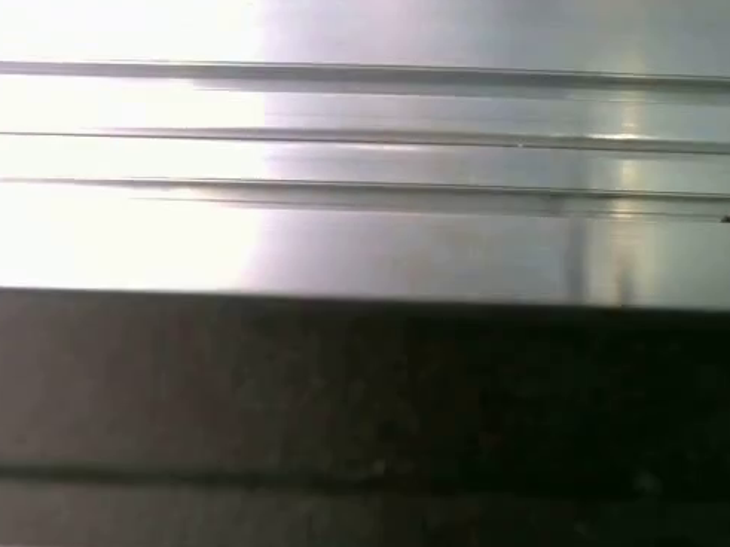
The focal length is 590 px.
camera to the spot at (635, 526) distance pls
Approx. 174 millimetres.
Distance between the spot at (635, 526) and the spot at (134, 101) please
Approx. 217 millimetres.
Along the viewing direction, how far away is the spot at (546, 122)?
Approx. 201 millimetres.
